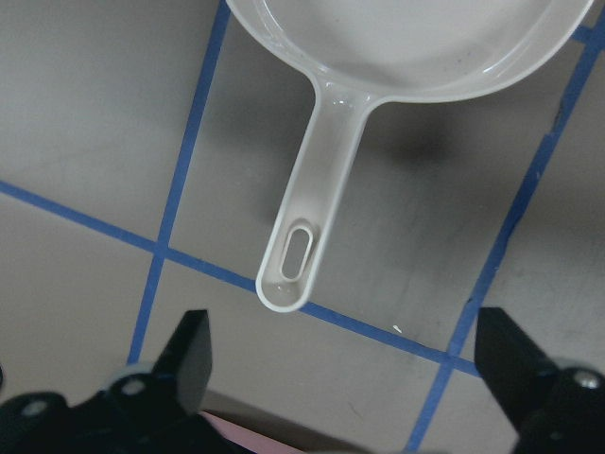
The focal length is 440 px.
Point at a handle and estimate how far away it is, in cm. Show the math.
Position in the image: (333, 136)
Edge pixels: (274, 309), (346, 87)
Size in pixels = sqrt((346 - 274)^2 + (309 - 87)^2) = 233 px
Actual size ≈ 16.0 cm
Depth = focal length * actual size / size in pixels = 440 * 16.0 / 233 = 30.2 cm
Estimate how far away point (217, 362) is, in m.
0.34
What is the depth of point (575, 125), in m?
0.29
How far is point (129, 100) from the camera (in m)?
0.34
